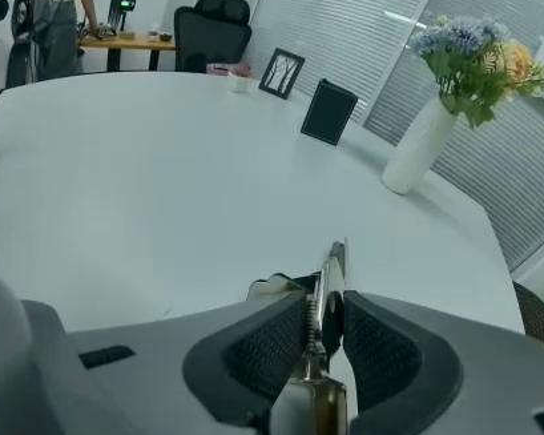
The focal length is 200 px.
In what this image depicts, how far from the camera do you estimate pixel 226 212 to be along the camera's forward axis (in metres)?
0.20

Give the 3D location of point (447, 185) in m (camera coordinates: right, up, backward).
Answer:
(0.536, 0.089, -0.465)

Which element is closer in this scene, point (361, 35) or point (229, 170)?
point (229, 170)

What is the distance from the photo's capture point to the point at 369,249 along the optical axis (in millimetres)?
204

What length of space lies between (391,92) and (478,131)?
422mm

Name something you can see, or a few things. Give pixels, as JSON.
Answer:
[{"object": "thin silvery metal clip", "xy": [327, 298]}]

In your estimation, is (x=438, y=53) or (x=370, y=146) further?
(x=370, y=146)

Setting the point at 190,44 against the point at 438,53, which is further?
the point at 190,44

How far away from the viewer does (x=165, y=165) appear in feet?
0.73

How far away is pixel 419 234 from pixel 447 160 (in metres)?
0.70

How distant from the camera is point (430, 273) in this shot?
193 millimetres

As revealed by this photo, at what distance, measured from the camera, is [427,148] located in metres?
0.26

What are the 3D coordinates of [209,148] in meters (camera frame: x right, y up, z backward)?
(-0.089, 0.093, -0.272)

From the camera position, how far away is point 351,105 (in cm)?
34.7

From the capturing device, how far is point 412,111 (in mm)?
657

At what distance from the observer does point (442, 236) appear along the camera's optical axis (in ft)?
0.84

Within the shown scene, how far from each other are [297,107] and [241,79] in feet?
0.63
